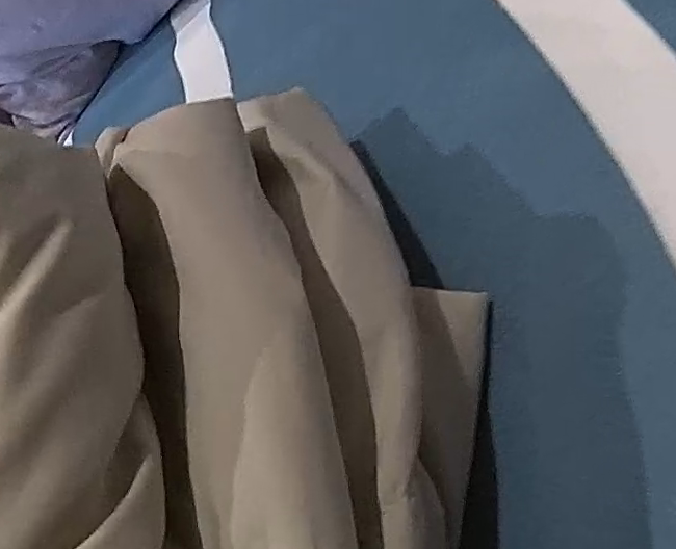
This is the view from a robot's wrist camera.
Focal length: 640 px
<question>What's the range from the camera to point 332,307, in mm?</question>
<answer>118 millimeters</answer>
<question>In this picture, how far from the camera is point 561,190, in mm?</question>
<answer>148 millimeters</answer>
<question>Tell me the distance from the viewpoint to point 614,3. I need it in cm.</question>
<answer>15.3 centimeters</answer>
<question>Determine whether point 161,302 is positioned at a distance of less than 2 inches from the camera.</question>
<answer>no</answer>
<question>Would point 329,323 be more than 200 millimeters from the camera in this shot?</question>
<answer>no</answer>
